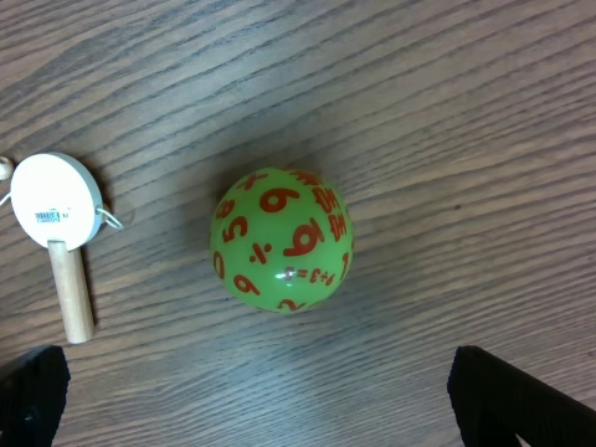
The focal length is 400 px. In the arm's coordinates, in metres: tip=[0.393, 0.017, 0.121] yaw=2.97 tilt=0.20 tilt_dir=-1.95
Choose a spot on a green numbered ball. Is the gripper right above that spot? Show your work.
Green numbered ball: pixel (282, 225)
Spot straight below the gripper: (245, 272)
Error right in the picture ≈ 0.014 m
Error up in the picture ≈ 0.020 m
Picture right, in the arm's axes = (cos(yaw), sin(yaw)) = (cos(2.97), sin(2.97)) = (-0.985, 0.171)
Picture up, in the arm's axes = (-sin(yaw), cos(yaw)) = (-0.171, -0.985)
Move = error right × picture right + error up × picture up = 0.014 × (-0.985, 0.171) + 0.020 × (-0.171, -0.985) = (-0.017, -0.017) m
Goal = tip + move = (0.393, 0.017) + (-0.017, -0.017) = (0.376, 0.000) m
Distance to move = √((-0.017)² + (-0.017)²) = 0.024 m
Lined up (within 0.02 m)? 0.024 ≥ 0.02, so no
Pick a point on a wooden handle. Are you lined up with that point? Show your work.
Wooden handle: pixel (66, 260)
Spot straight below the gripper: (245, 272)
Error right in the picture ≈ -0.092 m
Error up in the picture ≈ -0.012 m, ignoring height (the point only appears above the landing spot because of the viewpoint)
Picture right, in the arm's axes = (cos(yaw), sin(yaw)) = (cos(2.97), sin(2.97)) = (-0.985, 0.171)
Picture up, in the arm's axes = (-sin(yaw), cos(yaw)) = (-0.171, -0.985)
Move = error right × picture right + error up × picture up = -0.092 × (-0.985, 0.171) + (-0.012) × (-0.171, -0.985) = (0.093, -0.004) m
Goal = tip + move = (0.393, 0.017) + (0.093, -0.004) = (0.486, 0.013) m
Distance to move = √(0.093² + (-0.004)²) = 0.093 m
Lined up (within 0.02 m)? 0.093 ≥ 0.02, so no
